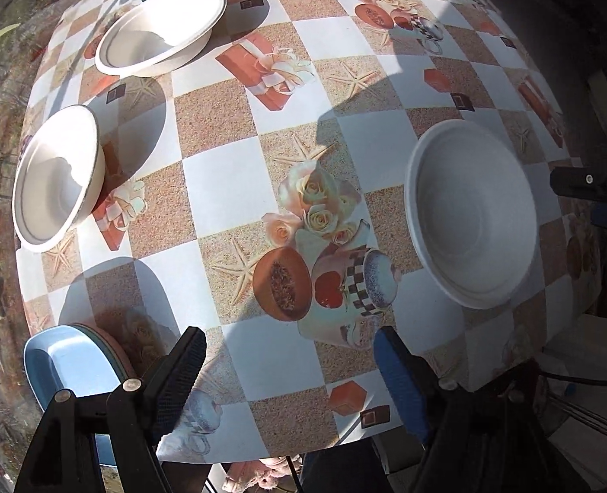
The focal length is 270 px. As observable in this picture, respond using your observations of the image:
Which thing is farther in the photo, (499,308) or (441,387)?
(499,308)

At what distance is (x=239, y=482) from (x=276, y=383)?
533 mm

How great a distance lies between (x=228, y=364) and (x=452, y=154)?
238 millimetres

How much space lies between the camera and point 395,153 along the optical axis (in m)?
0.20

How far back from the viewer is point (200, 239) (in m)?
0.19

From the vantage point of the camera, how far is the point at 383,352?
0.324ft

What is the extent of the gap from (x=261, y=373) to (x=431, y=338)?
140 millimetres

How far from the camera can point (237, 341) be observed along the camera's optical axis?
0.19m

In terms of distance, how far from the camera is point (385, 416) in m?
0.18

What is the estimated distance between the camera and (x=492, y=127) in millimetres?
205

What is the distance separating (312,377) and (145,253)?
165mm

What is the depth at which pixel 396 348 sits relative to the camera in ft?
0.30

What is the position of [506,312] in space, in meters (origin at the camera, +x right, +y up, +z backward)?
(0.197, -0.060, -0.196)

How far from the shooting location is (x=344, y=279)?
19.2 cm

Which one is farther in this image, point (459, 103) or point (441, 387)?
point (459, 103)

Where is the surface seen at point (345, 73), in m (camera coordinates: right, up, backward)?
(0.039, 0.156, -0.201)

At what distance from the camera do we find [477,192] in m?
0.19

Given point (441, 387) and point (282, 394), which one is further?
point (282, 394)

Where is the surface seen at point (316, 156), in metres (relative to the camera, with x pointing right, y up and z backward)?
(0.010, 0.069, -0.196)

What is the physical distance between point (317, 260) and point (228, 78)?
0.18 metres

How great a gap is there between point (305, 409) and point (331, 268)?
115 mm
